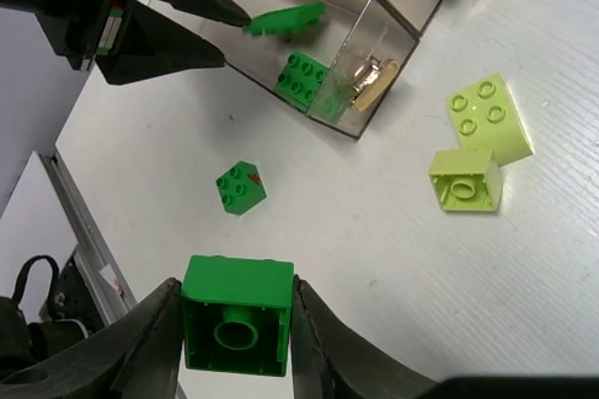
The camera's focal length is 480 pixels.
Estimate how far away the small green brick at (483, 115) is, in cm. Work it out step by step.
Real span ≈ 4.9 cm
Edges: (472, 85), (502, 164)
Span in the image = √((502 − 472)² + (164 − 85)²) = 85 px
Distance = focal length × real span / span in the image = 480 × 4.9 / 85 = 27.7 cm
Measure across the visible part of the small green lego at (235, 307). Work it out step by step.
Real span ≈ 3.6 cm
Edges: (231, 371), (239, 260)
Span in the image = √((239 − 231)² + (371 − 260)²) = 111 px
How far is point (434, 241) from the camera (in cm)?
30.3
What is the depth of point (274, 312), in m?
0.141
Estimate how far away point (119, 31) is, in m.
0.247
